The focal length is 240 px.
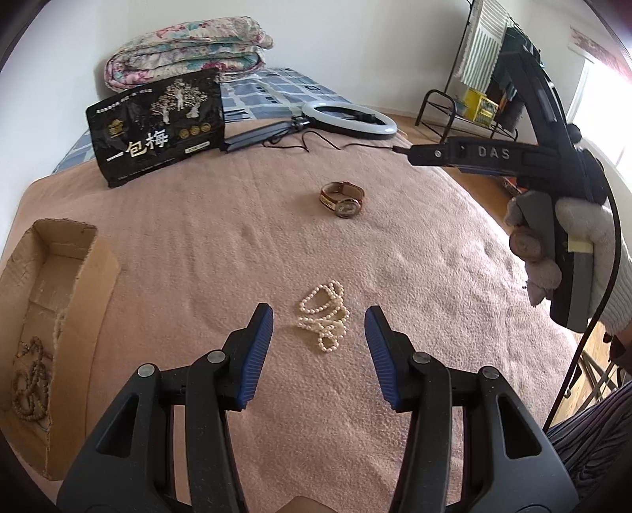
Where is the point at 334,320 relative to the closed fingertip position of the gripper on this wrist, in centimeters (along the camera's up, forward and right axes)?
(-3.2, 8.8, 1.7)

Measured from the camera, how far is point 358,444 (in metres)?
0.15

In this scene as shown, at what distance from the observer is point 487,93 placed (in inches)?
60.45

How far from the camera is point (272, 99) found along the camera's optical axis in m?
0.68

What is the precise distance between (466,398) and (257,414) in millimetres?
156

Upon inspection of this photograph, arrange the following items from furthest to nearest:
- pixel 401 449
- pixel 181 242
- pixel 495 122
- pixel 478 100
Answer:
pixel 495 122 → pixel 478 100 → pixel 181 242 → pixel 401 449

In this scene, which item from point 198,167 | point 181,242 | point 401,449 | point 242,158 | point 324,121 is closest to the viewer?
point 401,449

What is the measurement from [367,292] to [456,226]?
0.22 metres

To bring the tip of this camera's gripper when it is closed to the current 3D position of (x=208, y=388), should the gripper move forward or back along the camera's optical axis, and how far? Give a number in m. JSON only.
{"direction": "back", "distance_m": 0.071}

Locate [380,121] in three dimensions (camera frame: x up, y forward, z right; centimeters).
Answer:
(35.5, 59.7, 17.6)

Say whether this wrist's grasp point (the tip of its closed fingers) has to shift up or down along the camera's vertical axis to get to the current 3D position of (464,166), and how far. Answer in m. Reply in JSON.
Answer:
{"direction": "up", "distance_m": 0.088}

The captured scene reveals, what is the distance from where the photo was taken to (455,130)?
186.3 cm

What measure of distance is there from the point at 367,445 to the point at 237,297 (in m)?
0.18

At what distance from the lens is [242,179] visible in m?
0.34

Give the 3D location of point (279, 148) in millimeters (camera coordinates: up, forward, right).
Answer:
(181, 414, -67)

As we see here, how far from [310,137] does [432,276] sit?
359mm

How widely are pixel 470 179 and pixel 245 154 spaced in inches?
55.12

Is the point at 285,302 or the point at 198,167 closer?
the point at 285,302

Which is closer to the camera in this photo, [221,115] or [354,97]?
[221,115]

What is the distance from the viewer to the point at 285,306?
0.22m

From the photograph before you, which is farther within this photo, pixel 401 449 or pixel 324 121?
pixel 324 121

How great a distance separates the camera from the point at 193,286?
21.6 cm

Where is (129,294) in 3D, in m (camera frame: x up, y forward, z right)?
(-0.048, 0.193, -0.193)

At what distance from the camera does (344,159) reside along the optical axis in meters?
0.42

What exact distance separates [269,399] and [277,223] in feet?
0.64

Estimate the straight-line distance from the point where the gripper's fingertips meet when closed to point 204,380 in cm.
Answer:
7.7

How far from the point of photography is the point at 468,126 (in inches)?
76.26
